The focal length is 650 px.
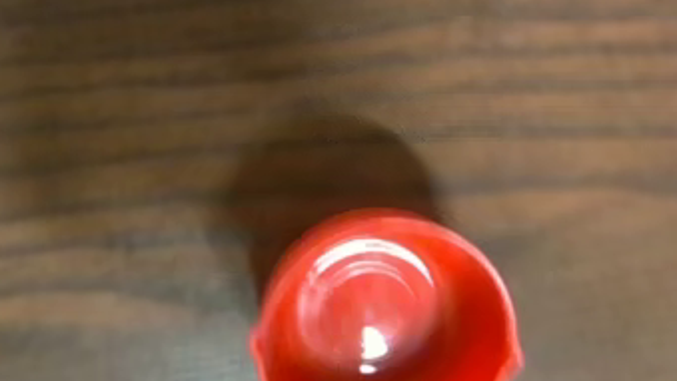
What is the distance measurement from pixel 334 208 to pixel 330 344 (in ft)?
0.12

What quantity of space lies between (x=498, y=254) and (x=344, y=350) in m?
0.05

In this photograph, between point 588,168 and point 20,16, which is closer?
point 20,16

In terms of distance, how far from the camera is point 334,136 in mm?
183

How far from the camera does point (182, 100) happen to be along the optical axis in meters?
0.18

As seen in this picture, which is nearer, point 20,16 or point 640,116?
point 20,16

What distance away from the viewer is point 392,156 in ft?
0.61

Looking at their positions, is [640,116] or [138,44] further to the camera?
[640,116]

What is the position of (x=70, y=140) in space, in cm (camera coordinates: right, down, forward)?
(-7.2, -1.3, 17.2)

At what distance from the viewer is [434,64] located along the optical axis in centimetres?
18.7

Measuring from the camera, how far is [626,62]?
0.642 ft

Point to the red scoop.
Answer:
(386, 346)

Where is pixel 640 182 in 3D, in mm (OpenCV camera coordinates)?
(89, -2, 198)

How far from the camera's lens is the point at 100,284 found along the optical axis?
174 millimetres

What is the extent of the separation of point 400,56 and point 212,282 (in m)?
0.08

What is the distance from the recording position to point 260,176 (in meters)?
0.18

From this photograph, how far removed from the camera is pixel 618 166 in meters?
0.20

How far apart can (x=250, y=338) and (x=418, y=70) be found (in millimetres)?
89
